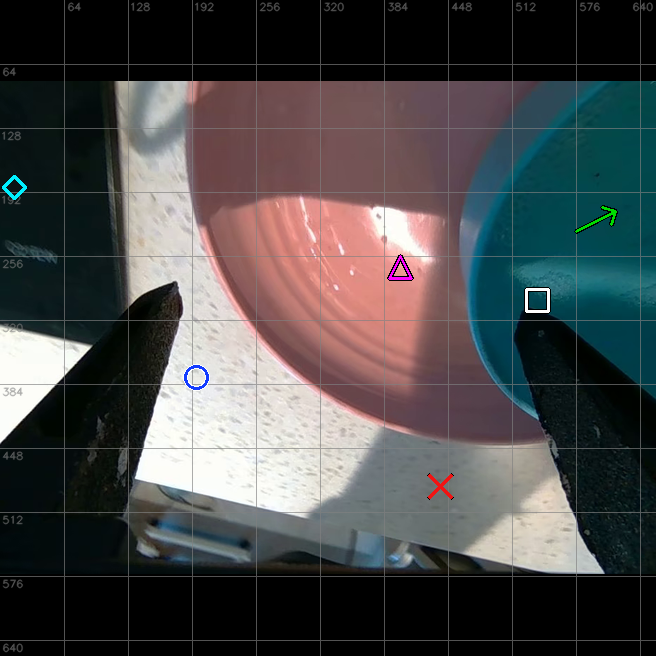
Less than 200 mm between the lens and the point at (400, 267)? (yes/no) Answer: Yes.
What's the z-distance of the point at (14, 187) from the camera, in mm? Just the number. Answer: 168
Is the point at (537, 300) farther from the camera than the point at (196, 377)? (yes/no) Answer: No.
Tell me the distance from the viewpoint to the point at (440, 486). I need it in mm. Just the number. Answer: 235
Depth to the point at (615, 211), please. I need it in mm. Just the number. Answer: 152
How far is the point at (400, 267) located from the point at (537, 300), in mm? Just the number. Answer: 50
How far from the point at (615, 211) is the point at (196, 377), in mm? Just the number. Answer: 180
